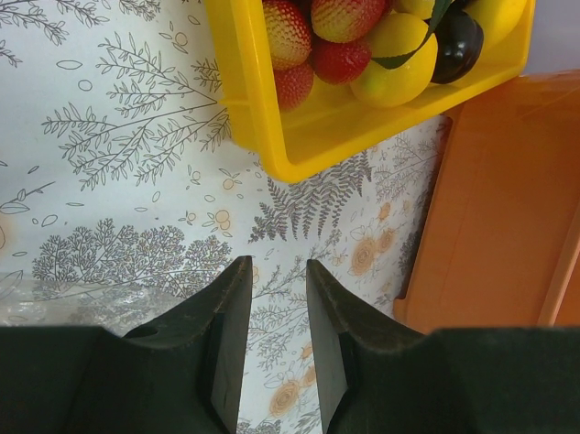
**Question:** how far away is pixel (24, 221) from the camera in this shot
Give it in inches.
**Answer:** around 7.1 in

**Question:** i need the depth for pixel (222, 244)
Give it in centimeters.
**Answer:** around 26.8 cm

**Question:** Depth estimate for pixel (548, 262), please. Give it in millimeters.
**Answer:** around 331 mm

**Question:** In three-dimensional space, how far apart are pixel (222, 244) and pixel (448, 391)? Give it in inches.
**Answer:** around 9.6 in

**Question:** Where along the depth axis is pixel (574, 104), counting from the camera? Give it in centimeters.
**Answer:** around 33.3 cm

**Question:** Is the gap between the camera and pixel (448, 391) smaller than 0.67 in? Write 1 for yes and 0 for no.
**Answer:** 0

